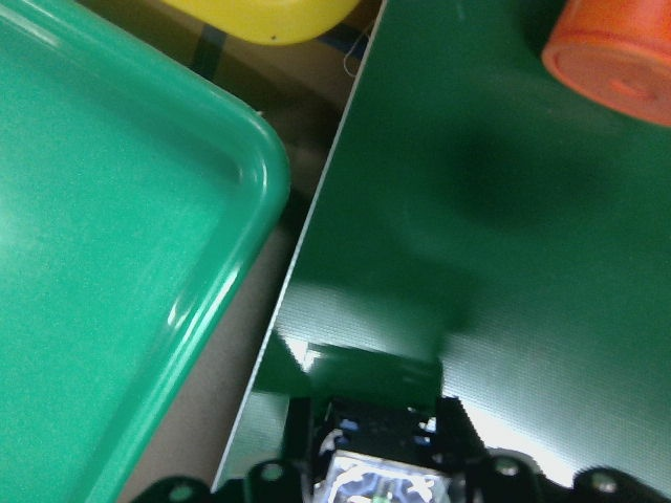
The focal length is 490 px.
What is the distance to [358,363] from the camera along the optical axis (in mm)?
149

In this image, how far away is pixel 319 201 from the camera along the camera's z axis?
141 millimetres

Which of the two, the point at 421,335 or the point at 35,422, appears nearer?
the point at 421,335

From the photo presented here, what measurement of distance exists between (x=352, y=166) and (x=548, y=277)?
65mm

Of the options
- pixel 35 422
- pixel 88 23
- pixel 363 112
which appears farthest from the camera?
pixel 35 422

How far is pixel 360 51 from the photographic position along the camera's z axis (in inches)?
7.73

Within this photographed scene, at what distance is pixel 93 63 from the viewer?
181 mm

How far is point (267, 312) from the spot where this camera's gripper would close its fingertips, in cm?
8.0

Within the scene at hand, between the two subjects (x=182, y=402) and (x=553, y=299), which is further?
(x=182, y=402)

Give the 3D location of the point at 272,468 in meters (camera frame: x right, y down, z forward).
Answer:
(-0.015, 0.050, 0.112)

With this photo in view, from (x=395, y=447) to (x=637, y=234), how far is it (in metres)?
0.093

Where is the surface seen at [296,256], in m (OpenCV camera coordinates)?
(-0.012, 0.001, 0.145)

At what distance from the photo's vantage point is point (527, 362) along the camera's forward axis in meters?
0.147

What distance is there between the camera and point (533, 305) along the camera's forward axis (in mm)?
143

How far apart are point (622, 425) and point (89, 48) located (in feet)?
0.714

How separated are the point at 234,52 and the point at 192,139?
0.039 meters

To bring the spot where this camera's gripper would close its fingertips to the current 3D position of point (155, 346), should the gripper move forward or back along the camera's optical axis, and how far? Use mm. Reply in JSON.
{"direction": "forward", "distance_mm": 59}

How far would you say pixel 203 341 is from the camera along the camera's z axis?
0.197 metres

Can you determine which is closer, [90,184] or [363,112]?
[363,112]

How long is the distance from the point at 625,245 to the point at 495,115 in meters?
0.055

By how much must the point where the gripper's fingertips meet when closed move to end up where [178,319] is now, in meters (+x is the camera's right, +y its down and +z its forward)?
(-0.080, -0.029, 0.050)

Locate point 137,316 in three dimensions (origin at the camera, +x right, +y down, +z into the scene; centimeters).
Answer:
(-8.9, 2.9, 21.8)

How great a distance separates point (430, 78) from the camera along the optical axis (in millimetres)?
134

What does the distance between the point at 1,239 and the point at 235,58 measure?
0.418 ft

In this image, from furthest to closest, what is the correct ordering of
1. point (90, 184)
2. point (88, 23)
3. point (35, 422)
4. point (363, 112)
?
point (35, 422)
point (90, 184)
point (88, 23)
point (363, 112)

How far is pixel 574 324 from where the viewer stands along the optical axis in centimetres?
14.4

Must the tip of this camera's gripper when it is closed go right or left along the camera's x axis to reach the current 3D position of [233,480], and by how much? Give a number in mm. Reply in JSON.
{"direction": "left", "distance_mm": 36}
